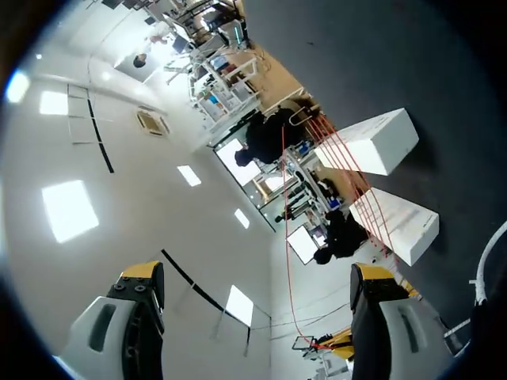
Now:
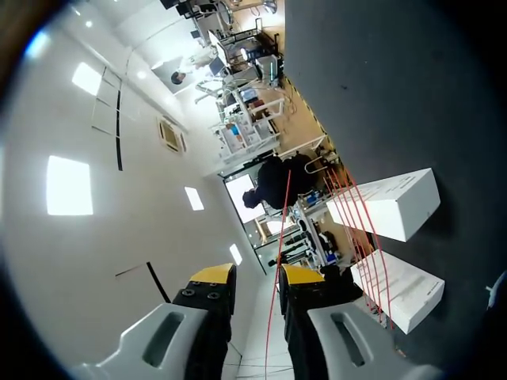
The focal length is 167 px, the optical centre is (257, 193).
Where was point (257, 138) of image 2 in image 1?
[237, 101]
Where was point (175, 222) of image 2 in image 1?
[177, 203]
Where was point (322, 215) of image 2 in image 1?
[317, 163]
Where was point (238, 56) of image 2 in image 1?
[199, 29]
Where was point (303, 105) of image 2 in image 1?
[276, 62]
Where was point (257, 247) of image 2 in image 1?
[260, 207]
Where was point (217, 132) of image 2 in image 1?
[196, 106]
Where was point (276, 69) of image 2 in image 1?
[242, 32]
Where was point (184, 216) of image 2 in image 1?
[183, 195]
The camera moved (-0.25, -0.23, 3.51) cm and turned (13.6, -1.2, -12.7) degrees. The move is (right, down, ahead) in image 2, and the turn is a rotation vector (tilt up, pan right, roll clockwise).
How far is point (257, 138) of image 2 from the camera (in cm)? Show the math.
Same point in image 1: (237, 101)
Lens distortion: too large to triangulate
Estimated depth ≈ 445.4 cm
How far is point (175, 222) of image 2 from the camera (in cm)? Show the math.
Same point in image 1: (177, 203)
Lens distortion: too large to triangulate
Estimated depth ≈ 260.9 cm
